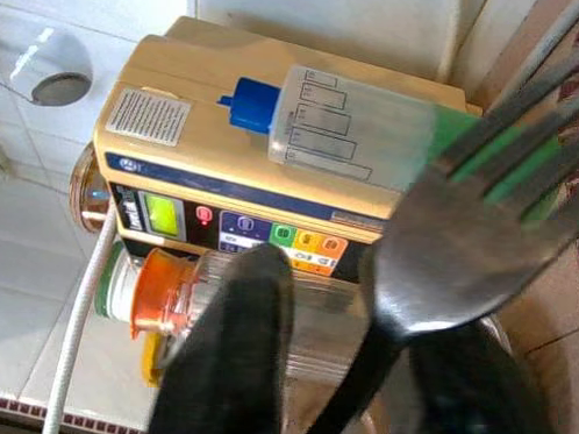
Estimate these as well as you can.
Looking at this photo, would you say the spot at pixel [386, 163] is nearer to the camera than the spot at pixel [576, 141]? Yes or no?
No
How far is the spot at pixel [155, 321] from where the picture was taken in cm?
About 38.1 cm
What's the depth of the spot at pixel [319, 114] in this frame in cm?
About 26.0 cm
